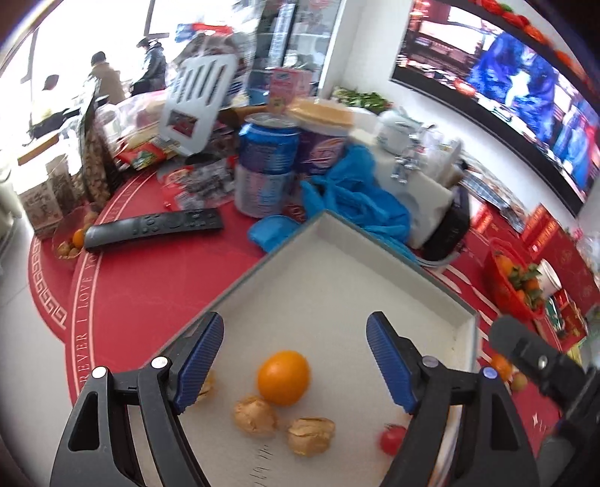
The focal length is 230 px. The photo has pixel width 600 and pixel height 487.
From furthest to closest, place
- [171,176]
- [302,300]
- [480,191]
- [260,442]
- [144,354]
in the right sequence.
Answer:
[480,191]
[171,176]
[302,300]
[144,354]
[260,442]

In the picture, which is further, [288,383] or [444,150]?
[444,150]

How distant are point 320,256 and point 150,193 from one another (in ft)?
0.78

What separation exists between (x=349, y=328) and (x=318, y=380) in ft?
0.18

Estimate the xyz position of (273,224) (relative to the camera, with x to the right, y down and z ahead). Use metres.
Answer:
(-0.020, -0.031, 0.226)

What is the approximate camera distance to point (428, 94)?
1.14m

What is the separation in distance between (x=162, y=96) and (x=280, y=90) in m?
0.24

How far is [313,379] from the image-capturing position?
0.15m

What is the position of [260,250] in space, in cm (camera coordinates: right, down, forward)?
(-3.4, -0.5, 22.9)

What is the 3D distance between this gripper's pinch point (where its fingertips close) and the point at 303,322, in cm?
5.5

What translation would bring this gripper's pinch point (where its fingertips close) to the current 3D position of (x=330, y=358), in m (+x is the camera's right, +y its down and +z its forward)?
(0.028, 0.044, 0.033)

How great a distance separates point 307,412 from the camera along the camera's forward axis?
0.13 m

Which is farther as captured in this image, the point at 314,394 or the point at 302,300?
the point at 302,300

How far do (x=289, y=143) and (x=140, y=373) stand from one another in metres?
0.21

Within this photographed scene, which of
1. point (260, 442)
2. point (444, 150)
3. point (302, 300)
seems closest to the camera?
point (260, 442)

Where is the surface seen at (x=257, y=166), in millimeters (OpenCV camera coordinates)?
(-36, -87, 211)

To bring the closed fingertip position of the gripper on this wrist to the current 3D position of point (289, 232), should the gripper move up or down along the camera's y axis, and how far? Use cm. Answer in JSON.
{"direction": "up", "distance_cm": 5.8}

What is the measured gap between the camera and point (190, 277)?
0.628 ft

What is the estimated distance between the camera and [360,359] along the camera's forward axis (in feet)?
0.55

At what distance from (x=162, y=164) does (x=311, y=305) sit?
1.026 feet

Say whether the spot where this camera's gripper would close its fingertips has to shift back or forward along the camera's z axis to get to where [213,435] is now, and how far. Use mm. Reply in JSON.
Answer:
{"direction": "back", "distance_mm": 23}

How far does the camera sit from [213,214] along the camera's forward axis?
0.23 m

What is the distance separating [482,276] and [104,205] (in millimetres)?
627

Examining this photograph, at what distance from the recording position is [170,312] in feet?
0.54

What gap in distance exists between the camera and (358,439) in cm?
12.1

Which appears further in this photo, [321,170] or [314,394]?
[321,170]

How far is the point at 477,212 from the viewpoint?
113.9 cm
